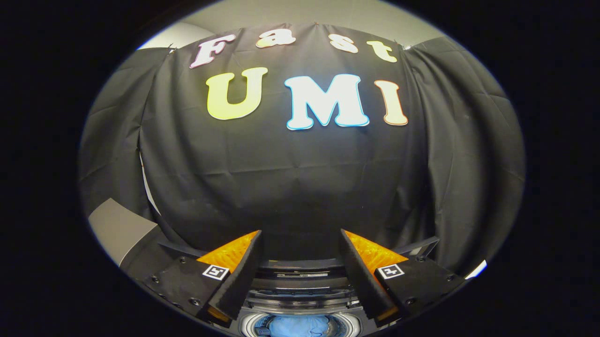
Could you work out the distance between point column 239, row 104 and the black cloth wall near column 300, row 178, in m? Round it.
0.50 m
From this vantage point, how far off is point column 273, row 193, in m? Round it.
0.70 m
